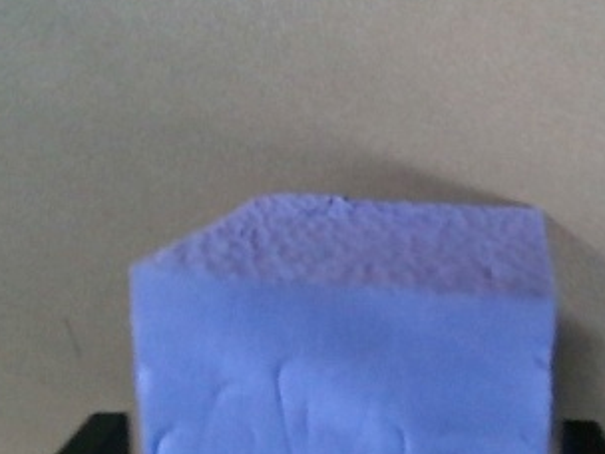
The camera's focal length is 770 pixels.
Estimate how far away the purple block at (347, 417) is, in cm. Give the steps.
Actual size: about 5.7 cm
Edges: (142, 417), (548, 417)
Size in pixels = 548 - 142 = 406 px
Distance = focal length * actual size / size in pixels = 770 * 5.7 / 406 = 10.8 cm
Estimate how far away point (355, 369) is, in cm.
10.5
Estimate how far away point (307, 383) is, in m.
0.106
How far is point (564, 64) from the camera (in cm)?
15.5
